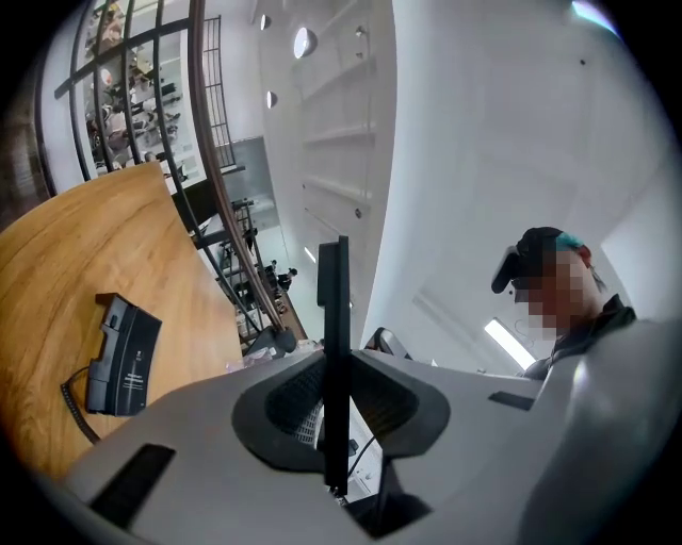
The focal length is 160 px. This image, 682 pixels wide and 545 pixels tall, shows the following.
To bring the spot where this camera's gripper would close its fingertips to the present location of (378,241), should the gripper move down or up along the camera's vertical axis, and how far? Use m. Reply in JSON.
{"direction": "up", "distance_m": 0.353}

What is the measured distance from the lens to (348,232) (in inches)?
170.69

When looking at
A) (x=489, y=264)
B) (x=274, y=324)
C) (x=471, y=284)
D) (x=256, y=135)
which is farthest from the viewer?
(x=256, y=135)

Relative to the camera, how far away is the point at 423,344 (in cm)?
318.5

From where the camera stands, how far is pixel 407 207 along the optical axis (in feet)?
4.664

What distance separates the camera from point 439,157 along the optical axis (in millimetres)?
1264

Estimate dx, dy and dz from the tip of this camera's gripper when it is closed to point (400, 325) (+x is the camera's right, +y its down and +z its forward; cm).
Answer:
(143.8, 119.9, 345.6)

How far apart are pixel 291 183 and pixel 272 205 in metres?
1.197

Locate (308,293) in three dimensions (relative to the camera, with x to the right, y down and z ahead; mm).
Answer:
(-1208, 844, 6351)

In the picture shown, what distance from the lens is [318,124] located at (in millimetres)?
3823

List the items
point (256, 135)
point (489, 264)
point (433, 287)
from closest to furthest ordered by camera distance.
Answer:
point (489, 264) → point (433, 287) → point (256, 135)

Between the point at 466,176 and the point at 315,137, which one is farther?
the point at 315,137

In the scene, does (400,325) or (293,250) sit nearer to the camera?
(400,325)

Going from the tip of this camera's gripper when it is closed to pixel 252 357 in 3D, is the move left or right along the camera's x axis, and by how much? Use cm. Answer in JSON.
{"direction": "left", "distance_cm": 41.1}

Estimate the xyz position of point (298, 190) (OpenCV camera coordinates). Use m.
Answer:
(-1.587, -3.293, 5.941)

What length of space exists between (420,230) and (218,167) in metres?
1.974

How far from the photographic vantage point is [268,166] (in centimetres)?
509.3

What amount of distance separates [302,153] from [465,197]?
18.845 ft

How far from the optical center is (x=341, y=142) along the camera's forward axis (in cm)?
344.7

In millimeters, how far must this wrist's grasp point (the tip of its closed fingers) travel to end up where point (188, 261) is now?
851

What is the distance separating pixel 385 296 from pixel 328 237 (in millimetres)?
3598

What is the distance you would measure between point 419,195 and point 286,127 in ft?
18.911

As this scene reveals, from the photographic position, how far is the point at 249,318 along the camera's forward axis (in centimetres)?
129.1

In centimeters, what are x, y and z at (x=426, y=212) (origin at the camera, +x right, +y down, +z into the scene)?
(101.4, -69.2, 166.4)

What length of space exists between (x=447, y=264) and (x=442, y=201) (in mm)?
1042

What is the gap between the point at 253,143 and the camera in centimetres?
433.2

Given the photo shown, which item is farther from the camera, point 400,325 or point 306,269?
point 306,269
